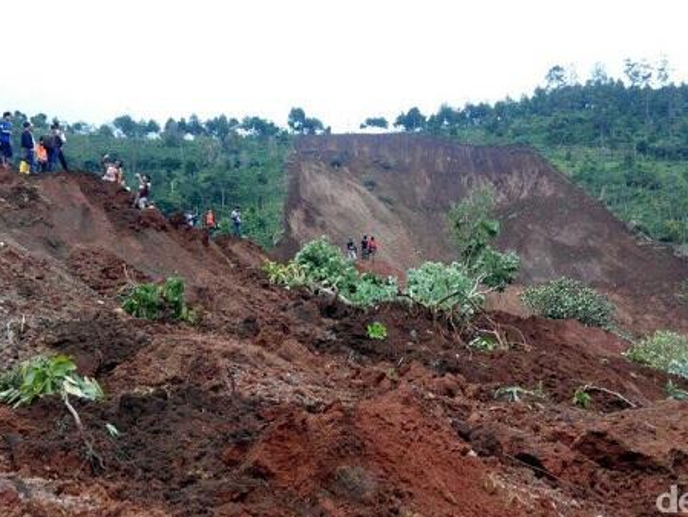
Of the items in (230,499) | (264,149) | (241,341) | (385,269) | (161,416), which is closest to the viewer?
(230,499)

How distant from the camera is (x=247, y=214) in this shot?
41.9m

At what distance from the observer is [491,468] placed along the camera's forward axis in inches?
256

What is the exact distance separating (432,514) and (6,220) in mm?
10342

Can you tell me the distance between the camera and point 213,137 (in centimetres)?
6090

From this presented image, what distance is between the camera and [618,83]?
70.0m

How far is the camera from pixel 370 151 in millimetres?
57109

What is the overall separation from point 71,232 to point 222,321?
4.71 meters

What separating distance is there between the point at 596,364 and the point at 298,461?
8.90 meters

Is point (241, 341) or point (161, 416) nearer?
point (161, 416)

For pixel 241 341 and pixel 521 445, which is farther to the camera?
pixel 241 341

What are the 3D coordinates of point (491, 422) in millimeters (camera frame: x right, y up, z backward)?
(1324, -1476, -8117)

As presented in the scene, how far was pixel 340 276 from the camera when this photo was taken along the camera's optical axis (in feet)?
50.4

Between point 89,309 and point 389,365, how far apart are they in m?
3.50

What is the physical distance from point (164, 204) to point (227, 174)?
818 centimetres

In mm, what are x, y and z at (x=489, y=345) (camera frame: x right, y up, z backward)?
(2177, -1306, -13481)

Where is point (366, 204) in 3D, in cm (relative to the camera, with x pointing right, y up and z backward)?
(123, 287, -4839)

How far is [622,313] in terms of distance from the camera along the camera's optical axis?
32.8 meters

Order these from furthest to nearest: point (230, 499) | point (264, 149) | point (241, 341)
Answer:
point (264, 149), point (241, 341), point (230, 499)

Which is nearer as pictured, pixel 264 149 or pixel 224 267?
pixel 224 267

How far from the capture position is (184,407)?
21.3 ft

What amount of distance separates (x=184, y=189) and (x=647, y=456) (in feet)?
116

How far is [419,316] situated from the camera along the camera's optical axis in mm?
13534
